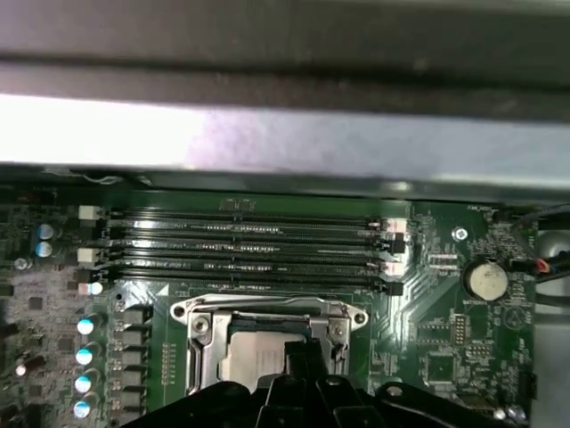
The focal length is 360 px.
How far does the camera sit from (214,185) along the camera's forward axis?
18.2cm

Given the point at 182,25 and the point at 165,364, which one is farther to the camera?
the point at 165,364

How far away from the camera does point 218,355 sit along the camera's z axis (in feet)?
0.582

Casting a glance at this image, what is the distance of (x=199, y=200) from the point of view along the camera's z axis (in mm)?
183

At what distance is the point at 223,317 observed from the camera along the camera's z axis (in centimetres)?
17.8

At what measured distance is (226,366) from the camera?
0.581 ft

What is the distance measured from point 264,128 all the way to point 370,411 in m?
0.084

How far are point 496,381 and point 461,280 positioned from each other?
5.8cm

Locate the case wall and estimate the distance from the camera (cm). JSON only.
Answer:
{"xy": [285, 142], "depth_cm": 3.6}

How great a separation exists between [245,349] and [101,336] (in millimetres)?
75

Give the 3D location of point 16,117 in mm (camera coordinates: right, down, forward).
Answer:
(-27, -10, 35)

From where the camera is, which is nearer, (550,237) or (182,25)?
(182,25)

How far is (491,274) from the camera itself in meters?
0.182

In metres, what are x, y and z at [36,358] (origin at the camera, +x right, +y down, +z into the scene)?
(-0.125, 0.071, 0.177)

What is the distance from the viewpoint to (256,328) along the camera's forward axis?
0.589 feet

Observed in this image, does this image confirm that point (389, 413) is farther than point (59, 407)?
No

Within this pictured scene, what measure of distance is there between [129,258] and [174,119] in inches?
6.41

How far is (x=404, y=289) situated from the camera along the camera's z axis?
0.187 meters
